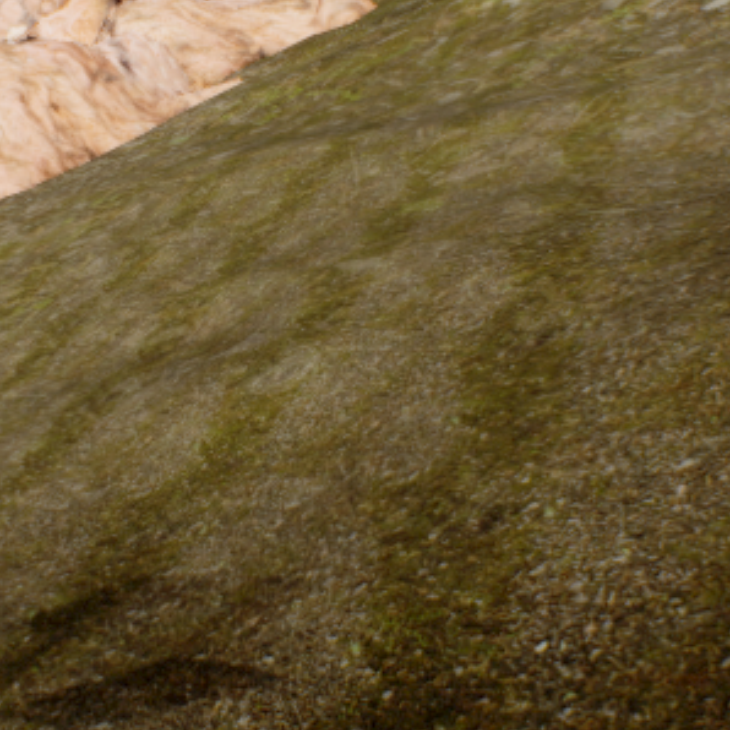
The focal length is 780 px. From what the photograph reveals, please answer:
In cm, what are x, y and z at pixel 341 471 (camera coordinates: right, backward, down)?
(-29, -800, 101)

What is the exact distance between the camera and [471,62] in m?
27.3

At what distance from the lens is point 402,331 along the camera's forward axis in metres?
10.4

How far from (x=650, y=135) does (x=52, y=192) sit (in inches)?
786

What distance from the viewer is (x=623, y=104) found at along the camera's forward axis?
57.0 ft

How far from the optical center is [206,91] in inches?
1520

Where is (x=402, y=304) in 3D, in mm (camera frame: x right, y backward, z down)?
(454, -11067, -886)

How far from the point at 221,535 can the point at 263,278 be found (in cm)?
734

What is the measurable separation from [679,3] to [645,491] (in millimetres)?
23679

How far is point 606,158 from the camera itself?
49.3 feet

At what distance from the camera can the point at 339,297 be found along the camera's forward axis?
12040mm

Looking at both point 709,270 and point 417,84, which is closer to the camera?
point 709,270

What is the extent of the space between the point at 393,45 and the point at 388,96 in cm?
796

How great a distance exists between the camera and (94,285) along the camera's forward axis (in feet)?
56.1

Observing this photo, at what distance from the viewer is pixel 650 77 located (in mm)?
19152

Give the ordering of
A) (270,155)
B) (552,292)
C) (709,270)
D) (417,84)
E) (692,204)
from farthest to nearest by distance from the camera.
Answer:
(417,84) → (270,155) → (692,204) → (552,292) → (709,270)

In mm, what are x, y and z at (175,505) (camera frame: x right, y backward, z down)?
(-2096, -8485, 1491)

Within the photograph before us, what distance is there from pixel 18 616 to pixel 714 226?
332 inches

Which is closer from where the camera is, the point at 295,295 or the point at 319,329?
the point at 319,329

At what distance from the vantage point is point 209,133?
2978 centimetres

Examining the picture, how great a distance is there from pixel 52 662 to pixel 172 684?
3.83 ft

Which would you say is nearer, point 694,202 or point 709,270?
point 709,270

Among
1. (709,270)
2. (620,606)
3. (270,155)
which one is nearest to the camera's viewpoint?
(620,606)
